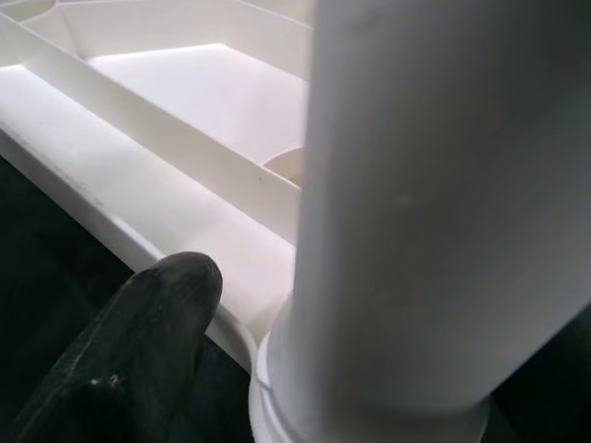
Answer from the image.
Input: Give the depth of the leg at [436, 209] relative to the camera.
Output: 2.1 inches
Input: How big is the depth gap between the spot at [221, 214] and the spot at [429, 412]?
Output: 4.1 inches
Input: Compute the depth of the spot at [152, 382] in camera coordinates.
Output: 2.3 inches
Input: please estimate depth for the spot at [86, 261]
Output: 5.8 inches
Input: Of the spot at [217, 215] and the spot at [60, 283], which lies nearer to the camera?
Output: the spot at [60, 283]
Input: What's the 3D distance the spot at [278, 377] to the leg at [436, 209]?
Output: 1.6 inches
